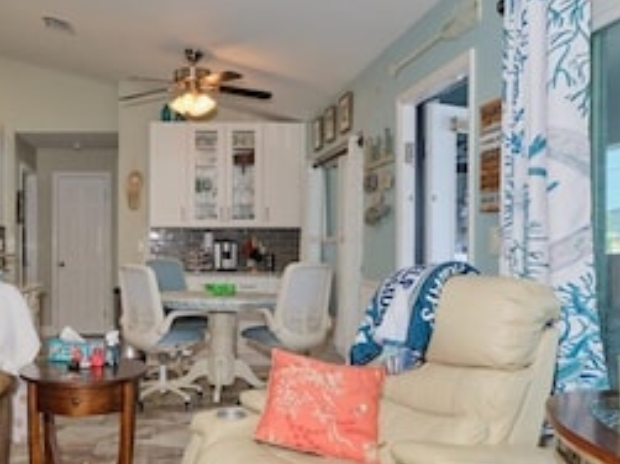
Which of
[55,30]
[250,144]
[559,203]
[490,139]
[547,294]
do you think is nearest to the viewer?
[547,294]

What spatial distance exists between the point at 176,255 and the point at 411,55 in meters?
3.88

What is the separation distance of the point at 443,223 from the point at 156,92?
13.0 feet

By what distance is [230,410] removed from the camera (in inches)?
105

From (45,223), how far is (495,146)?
270 inches

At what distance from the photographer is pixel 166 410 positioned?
16.6 feet

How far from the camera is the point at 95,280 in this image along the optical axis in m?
9.17

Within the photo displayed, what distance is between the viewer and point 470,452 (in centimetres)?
201

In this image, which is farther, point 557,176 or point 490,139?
point 490,139

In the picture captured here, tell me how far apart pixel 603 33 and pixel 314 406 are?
1.66 meters

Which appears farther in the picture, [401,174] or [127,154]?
[127,154]

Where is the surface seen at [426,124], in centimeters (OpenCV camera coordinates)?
(69, -66, 501)

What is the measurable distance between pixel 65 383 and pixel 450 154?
121 inches

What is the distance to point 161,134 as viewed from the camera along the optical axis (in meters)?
7.49

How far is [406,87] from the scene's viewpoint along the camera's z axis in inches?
191

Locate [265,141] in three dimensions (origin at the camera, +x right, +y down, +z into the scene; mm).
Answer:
(-478, -882, 7674)

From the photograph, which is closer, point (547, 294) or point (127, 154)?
point (547, 294)

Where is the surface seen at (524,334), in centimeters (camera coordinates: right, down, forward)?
(59, 30, 228)

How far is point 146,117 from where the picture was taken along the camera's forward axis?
25.9 feet

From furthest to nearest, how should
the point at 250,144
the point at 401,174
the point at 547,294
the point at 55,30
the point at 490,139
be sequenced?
the point at 250,144, the point at 55,30, the point at 401,174, the point at 490,139, the point at 547,294

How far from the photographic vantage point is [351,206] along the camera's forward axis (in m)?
6.24

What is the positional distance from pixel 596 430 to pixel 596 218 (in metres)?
1.51

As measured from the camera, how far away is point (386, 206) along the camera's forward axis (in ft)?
17.4
